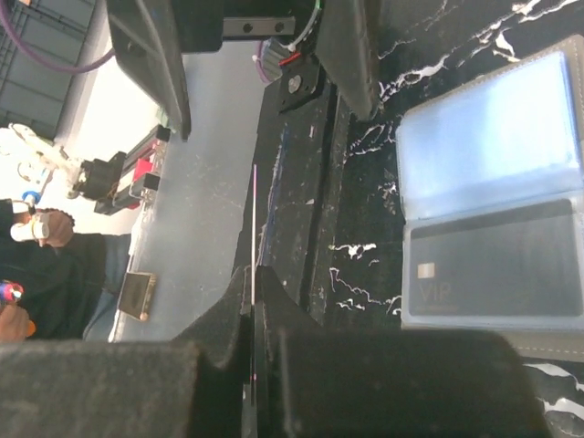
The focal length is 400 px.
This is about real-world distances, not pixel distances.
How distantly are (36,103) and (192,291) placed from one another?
198.6cm

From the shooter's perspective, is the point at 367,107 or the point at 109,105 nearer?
the point at 367,107

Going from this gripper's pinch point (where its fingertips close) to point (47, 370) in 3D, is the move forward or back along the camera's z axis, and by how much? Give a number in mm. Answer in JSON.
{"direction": "back", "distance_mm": 118}

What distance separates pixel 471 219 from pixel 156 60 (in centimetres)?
18.2

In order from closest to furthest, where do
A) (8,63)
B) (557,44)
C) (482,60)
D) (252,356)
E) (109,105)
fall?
1. (252,356)
2. (557,44)
3. (482,60)
4. (109,105)
5. (8,63)

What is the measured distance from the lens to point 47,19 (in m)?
2.021

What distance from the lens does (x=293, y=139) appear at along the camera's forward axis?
0.416 meters

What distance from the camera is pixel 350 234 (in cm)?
30.9

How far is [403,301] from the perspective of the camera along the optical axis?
24.3cm

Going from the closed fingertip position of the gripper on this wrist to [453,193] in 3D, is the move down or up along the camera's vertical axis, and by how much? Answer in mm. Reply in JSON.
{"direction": "up", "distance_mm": 35}

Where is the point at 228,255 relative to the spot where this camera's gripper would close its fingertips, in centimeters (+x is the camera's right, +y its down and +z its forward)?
(-6.0, 2.2, 30.6)

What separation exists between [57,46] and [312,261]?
91.79 inches

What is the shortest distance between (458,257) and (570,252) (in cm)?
5.2

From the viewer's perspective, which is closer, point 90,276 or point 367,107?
point 367,107

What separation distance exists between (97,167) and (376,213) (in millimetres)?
926

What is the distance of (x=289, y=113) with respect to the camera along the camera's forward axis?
0.437m

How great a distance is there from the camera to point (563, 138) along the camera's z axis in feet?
0.636

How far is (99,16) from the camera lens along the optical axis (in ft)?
7.126

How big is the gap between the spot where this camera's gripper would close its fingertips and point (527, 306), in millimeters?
131

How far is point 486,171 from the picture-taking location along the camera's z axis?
219mm

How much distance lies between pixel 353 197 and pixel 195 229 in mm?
309

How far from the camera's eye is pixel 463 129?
0.761ft

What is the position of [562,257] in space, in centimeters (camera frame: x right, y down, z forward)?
(12.0, 1.7, 18.5)

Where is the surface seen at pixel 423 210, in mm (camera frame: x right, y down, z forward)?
(80, -5, 248)

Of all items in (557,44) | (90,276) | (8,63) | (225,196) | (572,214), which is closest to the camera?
(572,214)

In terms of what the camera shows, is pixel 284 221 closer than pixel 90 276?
Yes

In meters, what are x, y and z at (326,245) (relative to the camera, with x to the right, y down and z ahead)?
(0.028, 0.022, 0.332)
